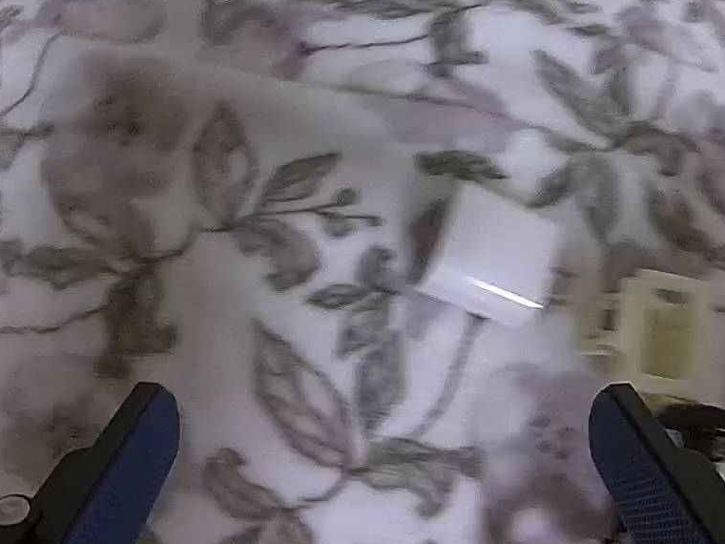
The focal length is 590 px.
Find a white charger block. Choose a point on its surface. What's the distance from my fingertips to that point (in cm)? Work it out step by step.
Where the fingertips would meet: at (379, 385), depth: about 13.1 cm
White charger block: at (488, 260), depth: about 20.0 cm
Forward = object depth - fingertip depth = 20.0 - 13.1 = 6.9 cm
Right of the fingertips: about 3.8 cm
Down from the fingertips: about -2.5 cm
Distance = sqrt(forward^2 + right^2 + down^2) = sqrt(6.9^2 + 3.8^2 + (-2.5)^2) = 8.3 cm
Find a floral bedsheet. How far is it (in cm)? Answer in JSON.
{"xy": [1, 54], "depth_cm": 21.3}
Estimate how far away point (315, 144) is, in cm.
22.8
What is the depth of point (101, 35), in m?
0.232
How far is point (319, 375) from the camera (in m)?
0.200
